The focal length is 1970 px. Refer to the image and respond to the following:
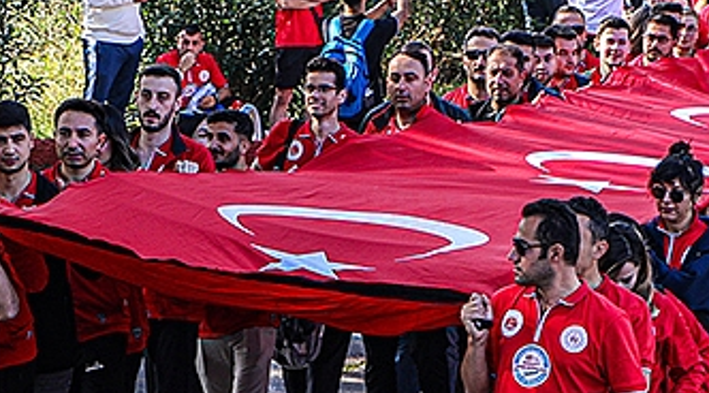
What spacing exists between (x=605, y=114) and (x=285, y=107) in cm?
456

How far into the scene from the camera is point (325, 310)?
7.80m

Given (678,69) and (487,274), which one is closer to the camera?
(487,274)

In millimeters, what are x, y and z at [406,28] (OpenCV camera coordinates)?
(511, -1638, 19276)

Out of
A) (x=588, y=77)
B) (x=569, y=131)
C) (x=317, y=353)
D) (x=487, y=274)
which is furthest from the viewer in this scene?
(x=588, y=77)

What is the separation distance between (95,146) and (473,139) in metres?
2.94

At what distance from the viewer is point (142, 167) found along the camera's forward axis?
375 inches

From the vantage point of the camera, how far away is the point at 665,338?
7.82 metres

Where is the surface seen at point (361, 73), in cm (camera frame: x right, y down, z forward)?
(5, -89, 1424)

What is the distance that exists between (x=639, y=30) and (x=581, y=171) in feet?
13.4

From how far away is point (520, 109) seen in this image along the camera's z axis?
11.7 metres

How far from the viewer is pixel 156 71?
9675 mm

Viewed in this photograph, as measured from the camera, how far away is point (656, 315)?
7.81 metres

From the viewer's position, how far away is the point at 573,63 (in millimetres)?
13862

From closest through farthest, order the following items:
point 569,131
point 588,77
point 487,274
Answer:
1. point 487,274
2. point 569,131
3. point 588,77

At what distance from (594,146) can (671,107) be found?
1.74 metres

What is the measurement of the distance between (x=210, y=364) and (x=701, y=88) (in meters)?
5.47

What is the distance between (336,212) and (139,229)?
1100 mm

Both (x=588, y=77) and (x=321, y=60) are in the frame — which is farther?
(x=588, y=77)

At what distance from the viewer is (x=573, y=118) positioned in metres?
11.8

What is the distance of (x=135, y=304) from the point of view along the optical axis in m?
8.57

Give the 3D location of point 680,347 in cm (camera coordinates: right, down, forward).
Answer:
(129, 60, 781)
